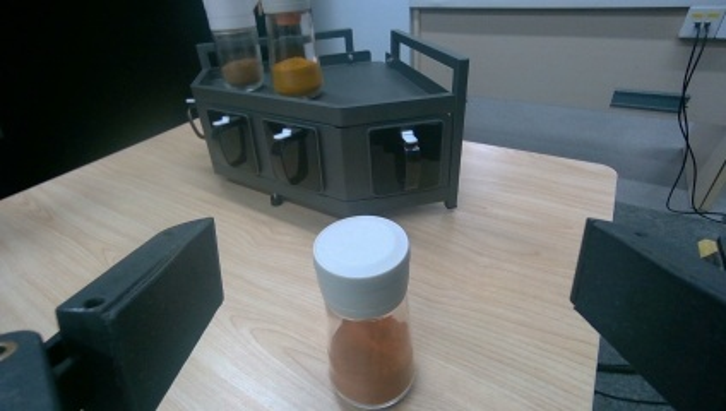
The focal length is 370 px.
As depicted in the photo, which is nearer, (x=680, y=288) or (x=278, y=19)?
(x=680, y=288)

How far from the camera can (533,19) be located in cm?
148.7

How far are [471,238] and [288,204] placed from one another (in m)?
0.275

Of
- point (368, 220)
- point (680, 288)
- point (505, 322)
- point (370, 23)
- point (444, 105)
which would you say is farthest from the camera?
point (370, 23)

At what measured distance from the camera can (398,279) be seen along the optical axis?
0.767 feet

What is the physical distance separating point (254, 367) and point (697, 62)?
1.708 meters

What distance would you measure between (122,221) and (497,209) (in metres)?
0.557

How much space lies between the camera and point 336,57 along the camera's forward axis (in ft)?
2.259

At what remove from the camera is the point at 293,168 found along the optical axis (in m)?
0.492

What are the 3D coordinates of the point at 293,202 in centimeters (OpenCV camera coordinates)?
(-10.6, -0.5, 57.7)

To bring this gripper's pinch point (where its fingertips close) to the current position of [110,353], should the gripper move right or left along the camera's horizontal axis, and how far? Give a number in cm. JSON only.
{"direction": "left", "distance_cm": 4.9}

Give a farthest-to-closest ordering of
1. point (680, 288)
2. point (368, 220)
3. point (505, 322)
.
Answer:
point (505, 322), point (368, 220), point (680, 288)

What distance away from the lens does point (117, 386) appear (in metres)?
0.061

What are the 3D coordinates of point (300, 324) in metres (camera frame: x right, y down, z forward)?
(-0.063, 0.120, 0.380)

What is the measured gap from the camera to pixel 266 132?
0.502 m

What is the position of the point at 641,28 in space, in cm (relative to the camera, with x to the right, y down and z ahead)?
(100.1, -64.0, 133.0)

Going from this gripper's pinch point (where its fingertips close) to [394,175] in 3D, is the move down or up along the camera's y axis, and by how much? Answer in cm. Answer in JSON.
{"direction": "up", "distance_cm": 4.5}

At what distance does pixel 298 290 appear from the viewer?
419 millimetres

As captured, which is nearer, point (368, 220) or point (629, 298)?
point (629, 298)

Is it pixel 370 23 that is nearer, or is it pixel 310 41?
pixel 310 41

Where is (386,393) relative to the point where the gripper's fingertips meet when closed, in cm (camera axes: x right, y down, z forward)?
(0.9, 13.7, 17.5)

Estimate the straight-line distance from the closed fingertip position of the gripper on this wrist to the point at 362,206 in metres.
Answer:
0.373

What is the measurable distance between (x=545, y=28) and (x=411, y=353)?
5.276 feet

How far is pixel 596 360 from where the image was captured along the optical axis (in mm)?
316

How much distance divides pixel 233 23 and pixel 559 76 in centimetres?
146.6

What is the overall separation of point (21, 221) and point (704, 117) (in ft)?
6.483

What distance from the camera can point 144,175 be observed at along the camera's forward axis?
693 millimetres
